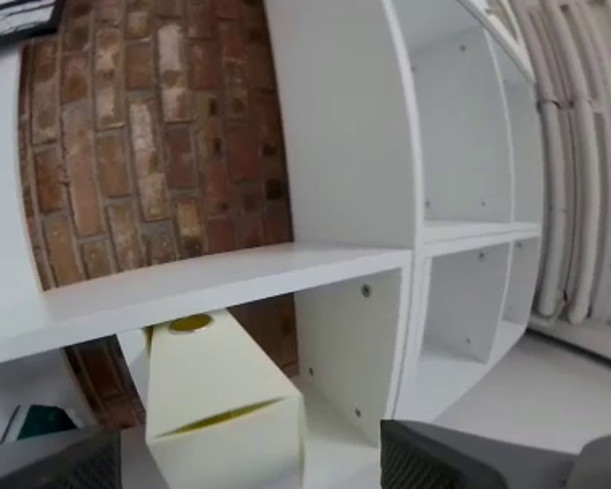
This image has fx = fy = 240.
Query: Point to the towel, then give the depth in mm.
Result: not in frame
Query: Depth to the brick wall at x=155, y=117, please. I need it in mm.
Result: 398 millimeters
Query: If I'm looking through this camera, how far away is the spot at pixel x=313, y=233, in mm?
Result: 419 millimeters
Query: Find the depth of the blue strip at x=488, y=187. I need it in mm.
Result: not in frame
